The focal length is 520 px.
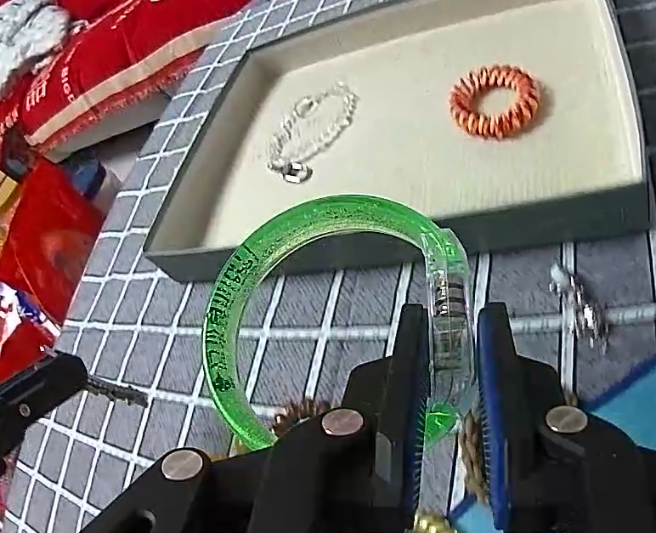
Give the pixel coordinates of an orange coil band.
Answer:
(496, 102)

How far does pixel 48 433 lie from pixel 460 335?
35.8 centimetres

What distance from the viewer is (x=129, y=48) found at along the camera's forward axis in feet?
4.54

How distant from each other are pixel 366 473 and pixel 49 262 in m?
0.67

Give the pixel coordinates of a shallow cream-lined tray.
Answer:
(632, 127)

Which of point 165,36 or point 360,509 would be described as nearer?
point 360,509

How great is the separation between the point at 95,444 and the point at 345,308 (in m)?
0.20

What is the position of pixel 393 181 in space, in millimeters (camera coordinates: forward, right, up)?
(289, 37, 47)

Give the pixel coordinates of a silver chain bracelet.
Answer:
[310, 126]

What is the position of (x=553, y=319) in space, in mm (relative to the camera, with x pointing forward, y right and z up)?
(201, 91, -24)

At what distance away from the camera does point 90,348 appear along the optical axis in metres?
0.37

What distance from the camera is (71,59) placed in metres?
1.57

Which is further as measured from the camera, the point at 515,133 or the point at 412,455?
the point at 515,133

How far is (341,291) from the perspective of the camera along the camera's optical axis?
0.27 metres

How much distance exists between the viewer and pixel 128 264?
39.9cm

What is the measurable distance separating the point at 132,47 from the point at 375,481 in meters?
1.58

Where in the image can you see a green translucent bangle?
(232,314)

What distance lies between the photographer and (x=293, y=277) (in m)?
0.29

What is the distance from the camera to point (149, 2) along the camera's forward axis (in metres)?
1.35

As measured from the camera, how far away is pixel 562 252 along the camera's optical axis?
214 millimetres

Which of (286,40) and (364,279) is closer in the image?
(364,279)
